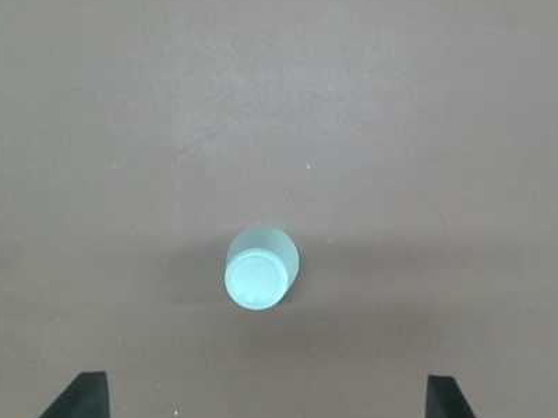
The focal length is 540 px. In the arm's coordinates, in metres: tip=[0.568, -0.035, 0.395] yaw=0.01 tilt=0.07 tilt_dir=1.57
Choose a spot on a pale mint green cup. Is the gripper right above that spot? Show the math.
Pale mint green cup: pixel (264, 257)
Where the gripper would land: (295, 234)
Gap right in the picture ≈ -0.026 m
Gap up in the picture ≈ -0.010 m
Picture right, in the arm's axes = (cos(yaw), sin(yaw)) = (cos(0.01), sin(0.01)) = (1.000, 0.010)
Picture up, in the arm's axes = (-sin(yaw), cos(yaw)) = (-0.010, 1.000)
Move = gap right · picture right + gap up · picture up = -0.026 · (1.000, 0.010) + (-0.010) · (-0.010, 1.000) = (-0.026, -0.010) m
Target = tip + move = (0.568, -0.035) + (-0.026, -0.010) = (0.542, -0.045) m
Length of the move = √((-0.026)² + (-0.010)²) = 0.028 m
Lined up (within 0.02 m)? 0.028 ≥ 0.02, so no
